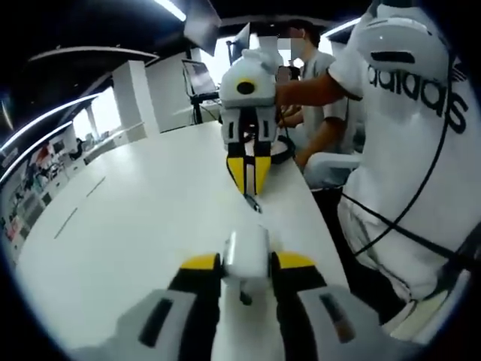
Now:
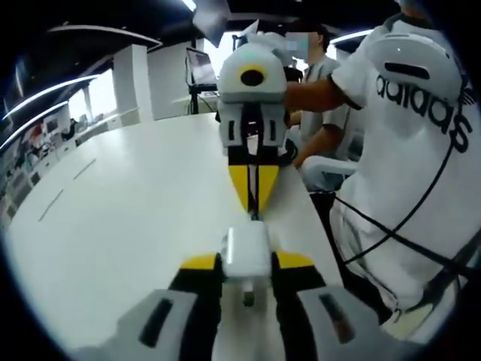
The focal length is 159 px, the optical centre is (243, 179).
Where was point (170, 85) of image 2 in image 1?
[171, 97]
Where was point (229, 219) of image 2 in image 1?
[231, 220]
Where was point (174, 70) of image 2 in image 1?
[174, 81]
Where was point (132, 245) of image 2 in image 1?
[146, 252]
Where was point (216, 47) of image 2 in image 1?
[212, 55]
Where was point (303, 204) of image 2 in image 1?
[306, 203]
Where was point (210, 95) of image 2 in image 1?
[211, 103]
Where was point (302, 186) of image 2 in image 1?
[304, 183]
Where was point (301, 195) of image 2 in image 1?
[304, 193]
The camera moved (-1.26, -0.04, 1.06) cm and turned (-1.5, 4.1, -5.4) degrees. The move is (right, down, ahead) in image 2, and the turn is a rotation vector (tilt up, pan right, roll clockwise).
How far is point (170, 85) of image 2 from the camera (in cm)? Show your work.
Match in image 1: (171, 97)
Lens distortion: too large to triangulate
Depth ≈ 387.6 cm
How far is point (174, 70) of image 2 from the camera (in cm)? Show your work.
Match in image 1: (174, 81)
Lens distortion: too large to triangulate
Depth ≈ 363.7 cm
